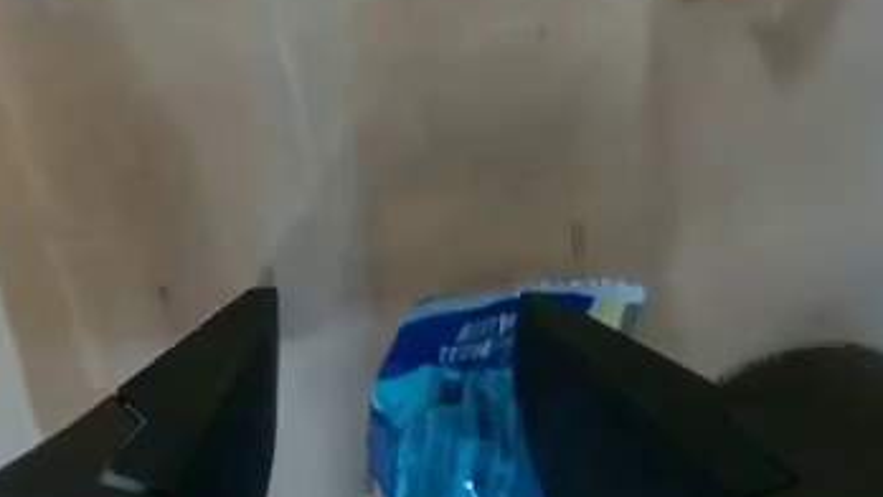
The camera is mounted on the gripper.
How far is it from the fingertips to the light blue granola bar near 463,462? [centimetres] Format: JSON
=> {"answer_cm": 1.9}
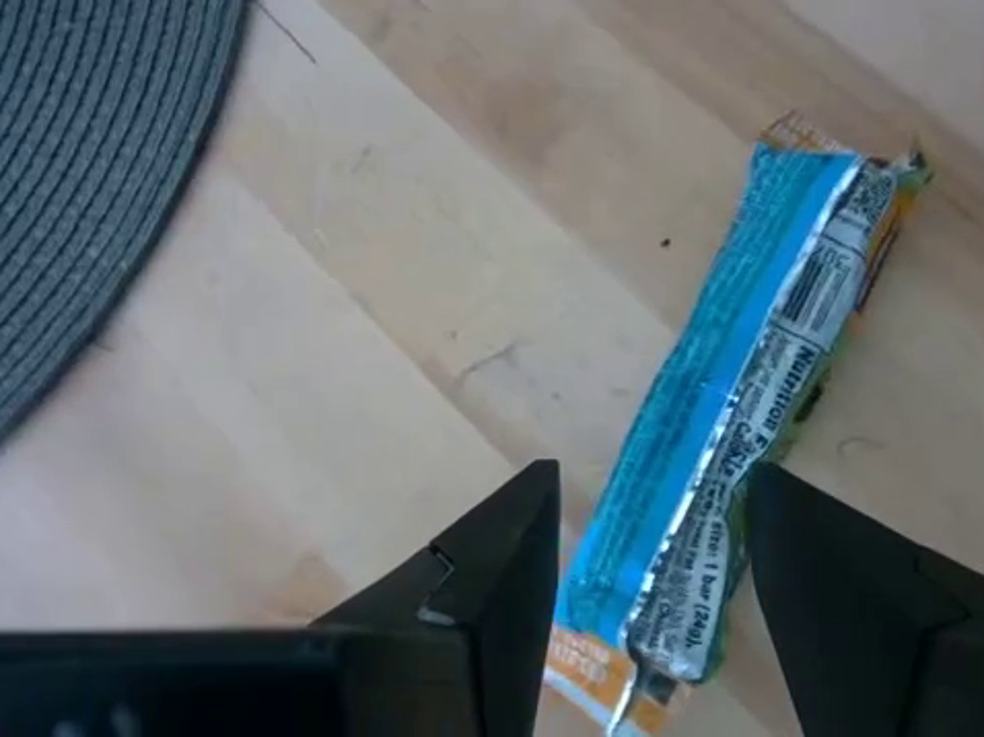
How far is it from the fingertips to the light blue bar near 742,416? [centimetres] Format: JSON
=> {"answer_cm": 2.6}
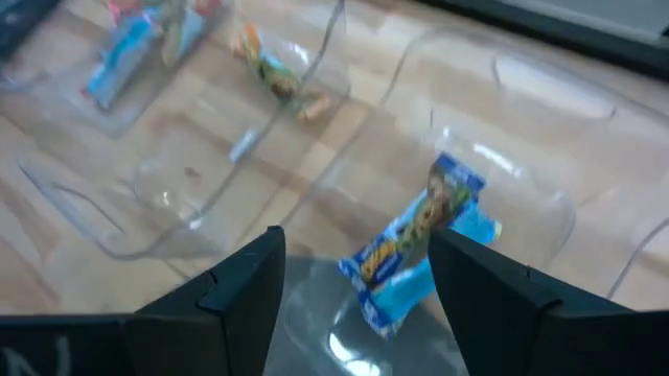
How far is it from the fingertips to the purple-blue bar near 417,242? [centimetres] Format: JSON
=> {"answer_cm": 16.5}
